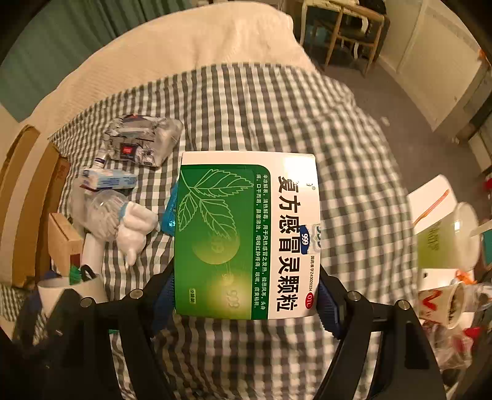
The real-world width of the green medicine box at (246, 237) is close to 75 mm.
